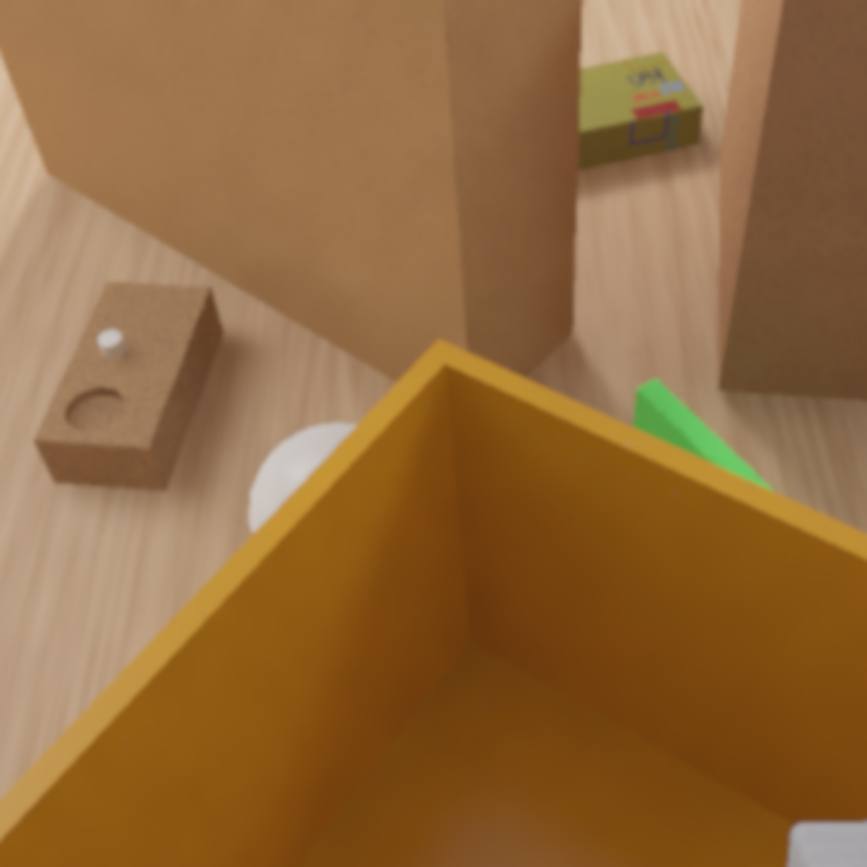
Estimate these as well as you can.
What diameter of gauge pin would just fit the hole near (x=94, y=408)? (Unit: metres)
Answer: Approximately 0.021 m.
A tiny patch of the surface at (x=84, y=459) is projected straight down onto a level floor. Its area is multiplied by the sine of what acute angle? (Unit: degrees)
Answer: Approximately 0°.
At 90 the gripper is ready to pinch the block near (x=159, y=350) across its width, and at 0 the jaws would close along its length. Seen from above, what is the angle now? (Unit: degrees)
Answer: Approximately 83°.
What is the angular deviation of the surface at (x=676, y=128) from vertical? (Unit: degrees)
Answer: Approximately 1°.
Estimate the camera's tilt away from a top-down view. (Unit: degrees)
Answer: Approximately 41°.
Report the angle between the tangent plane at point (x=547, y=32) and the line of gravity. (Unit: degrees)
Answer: Approximately 0°.
